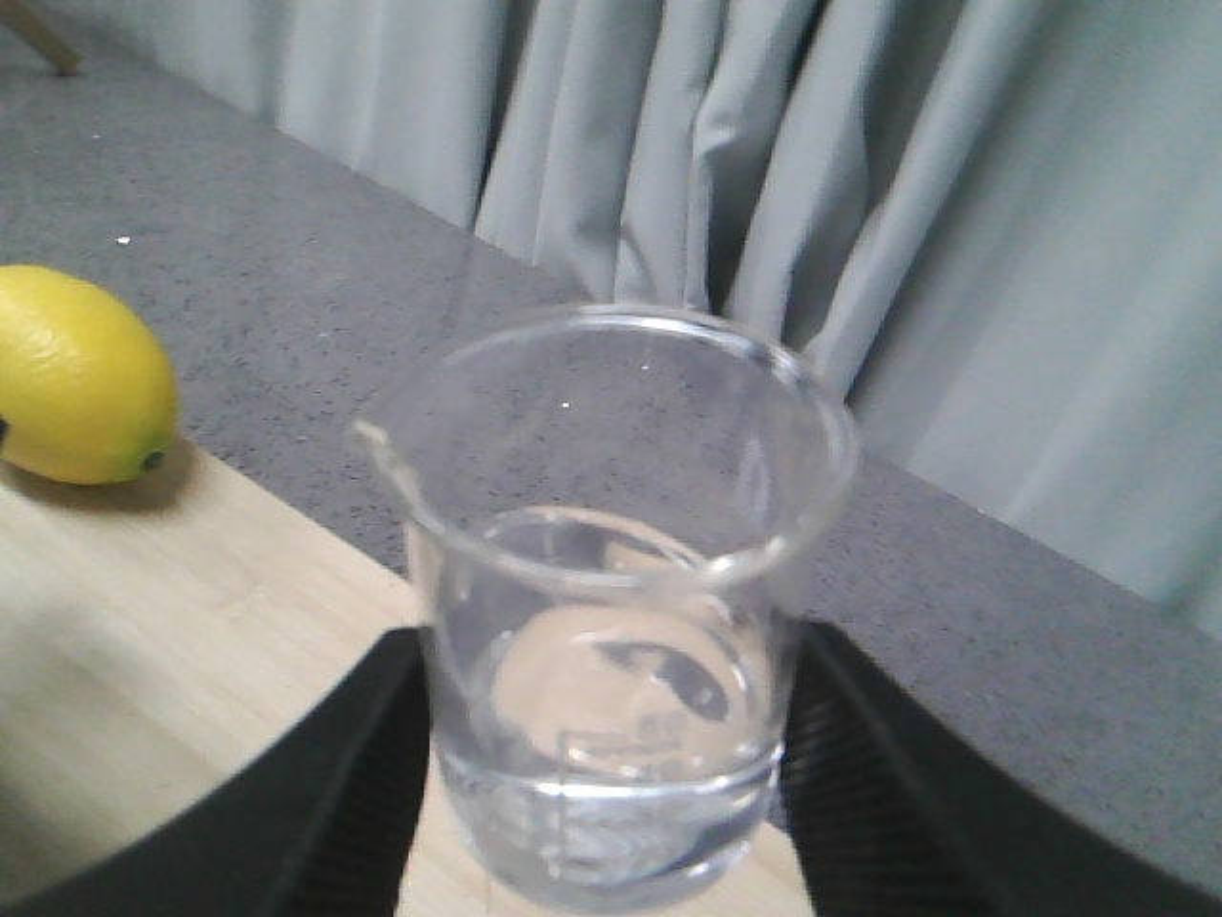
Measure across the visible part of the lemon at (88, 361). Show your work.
Real size ≈ 6.6 cm
Edges: (88, 283), (88, 482)
Size in the image = 482 - 283 = 199 px
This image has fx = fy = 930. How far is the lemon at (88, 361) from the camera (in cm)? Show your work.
Distance = focal length · real size / size in the image = 930 · 6.6 / 199 = 30.8 cm
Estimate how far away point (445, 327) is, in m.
0.540
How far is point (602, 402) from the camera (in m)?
0.112
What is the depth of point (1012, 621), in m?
0.473
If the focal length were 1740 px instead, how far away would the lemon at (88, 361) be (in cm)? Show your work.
Distance = focal length · real size / size in the image = 1740 · 6.6 / 199 = 57.7 cm
